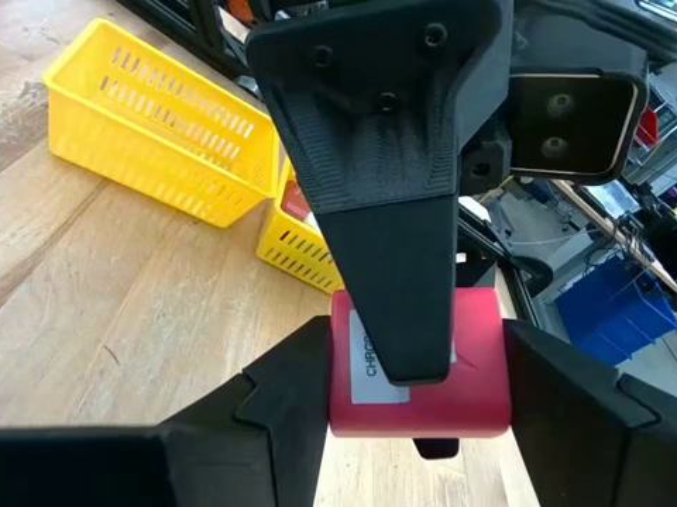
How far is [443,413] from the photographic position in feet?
0.292

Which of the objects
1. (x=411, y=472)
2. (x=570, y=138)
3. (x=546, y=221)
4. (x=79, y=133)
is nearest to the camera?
(x=570, y=138)

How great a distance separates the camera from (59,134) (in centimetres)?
29.2

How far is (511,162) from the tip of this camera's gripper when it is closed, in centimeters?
9.7

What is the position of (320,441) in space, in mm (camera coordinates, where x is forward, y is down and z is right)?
(88, 36, -3)

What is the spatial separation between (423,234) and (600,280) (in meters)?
3.334

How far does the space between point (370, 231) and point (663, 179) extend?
5.433 metres

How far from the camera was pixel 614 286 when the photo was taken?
2822 millimetres

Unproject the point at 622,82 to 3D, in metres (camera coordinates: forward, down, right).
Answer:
(0.136, -0.053, 0.088)

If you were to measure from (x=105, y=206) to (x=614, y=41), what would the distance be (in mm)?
295

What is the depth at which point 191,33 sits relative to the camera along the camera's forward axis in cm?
49.9

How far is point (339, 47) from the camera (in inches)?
3.62

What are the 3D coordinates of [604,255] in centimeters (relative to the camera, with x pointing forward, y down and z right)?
(274.2, 1.3, 166.4)

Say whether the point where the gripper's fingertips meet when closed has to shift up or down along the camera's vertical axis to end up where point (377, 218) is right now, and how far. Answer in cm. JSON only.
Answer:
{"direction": "up", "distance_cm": 2.6}

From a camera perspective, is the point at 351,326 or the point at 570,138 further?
the point at 570,138

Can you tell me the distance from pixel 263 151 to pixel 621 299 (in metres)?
3.002

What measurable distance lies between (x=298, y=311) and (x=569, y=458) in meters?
0.293

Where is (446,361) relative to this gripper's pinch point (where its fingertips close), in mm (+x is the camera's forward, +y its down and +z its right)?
(-25, 1, 2)

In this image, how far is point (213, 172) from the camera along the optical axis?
0.313m

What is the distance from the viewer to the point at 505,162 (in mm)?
163

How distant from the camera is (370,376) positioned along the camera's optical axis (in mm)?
91

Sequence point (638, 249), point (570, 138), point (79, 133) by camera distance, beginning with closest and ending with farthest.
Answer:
point (570, 138) → point (79, 133) → point (638, 249)

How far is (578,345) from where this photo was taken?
9.620 feet

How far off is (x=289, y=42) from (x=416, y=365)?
0.224ft

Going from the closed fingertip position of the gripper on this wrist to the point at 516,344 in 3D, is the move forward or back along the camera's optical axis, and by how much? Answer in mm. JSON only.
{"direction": "back", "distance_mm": 20}

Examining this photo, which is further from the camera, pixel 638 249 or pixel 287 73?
pixel 638 249

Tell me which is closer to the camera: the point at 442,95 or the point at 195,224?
the point at 442,95
